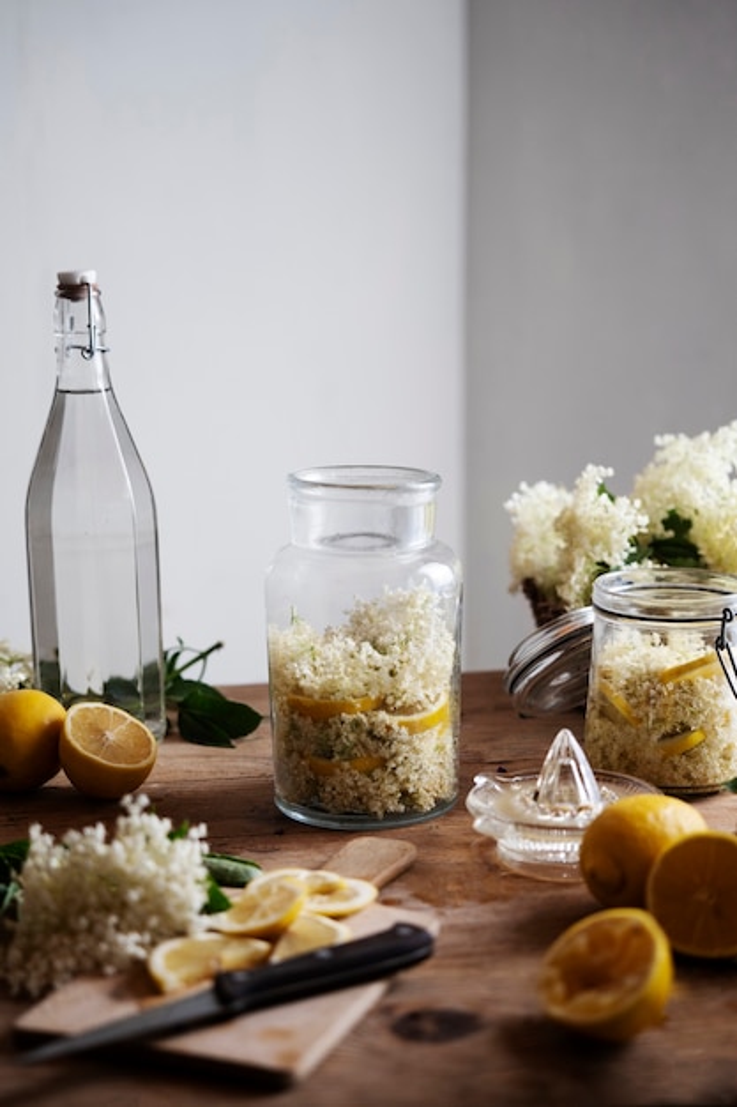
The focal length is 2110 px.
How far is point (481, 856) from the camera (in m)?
1.19
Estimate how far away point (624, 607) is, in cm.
128.5
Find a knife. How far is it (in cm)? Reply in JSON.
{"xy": [255, 991], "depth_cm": 99.2}
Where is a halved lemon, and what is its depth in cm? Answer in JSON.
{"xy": [608, 975], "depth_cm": 99.5}
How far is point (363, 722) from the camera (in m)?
1.20
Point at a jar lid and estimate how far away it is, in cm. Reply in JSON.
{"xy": [552, 665], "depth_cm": 135.8}
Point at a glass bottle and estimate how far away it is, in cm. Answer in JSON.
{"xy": [94, 529], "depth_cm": 135.8}
